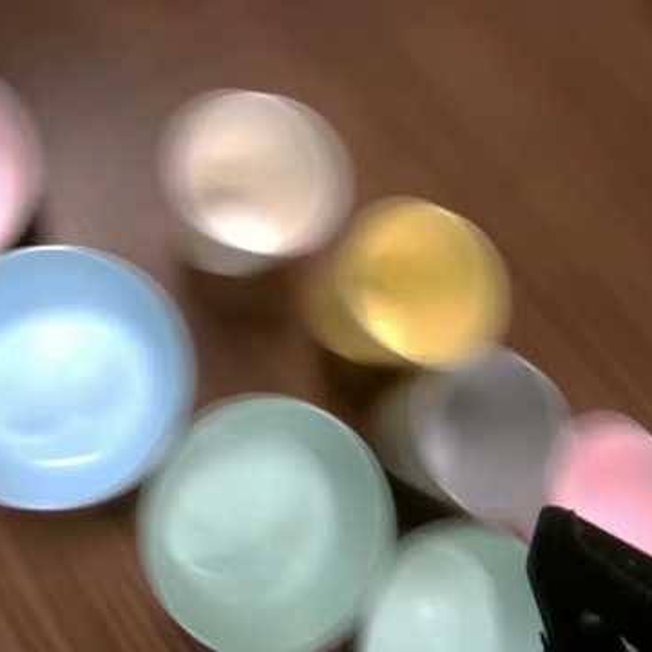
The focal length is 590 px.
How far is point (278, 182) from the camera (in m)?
0.307
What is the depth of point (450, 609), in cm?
33.7
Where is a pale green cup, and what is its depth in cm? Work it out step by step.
Location: (265, 506)
Opposite edges: (173, 458), (363, 601)
Size in pixels = sqrt((363 - 173)^2 + (601 - 458)^2) = 238 px
True size: about 11.9 cm
Depth = focal length * true size / size in pixels = 590 * 11.9 / 238 = 29.5 cm
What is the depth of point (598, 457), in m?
0.303
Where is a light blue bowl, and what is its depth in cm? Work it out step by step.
Location: (53, 359)
Opposite edges: (50, 247), (50, 509)
Size in pixels = 509 - 247 = 262 px
True size: about 12.8 cm
Depth = focal length * true size / size in pixels = 590 * 12.8 / 262 = 28.8 cm
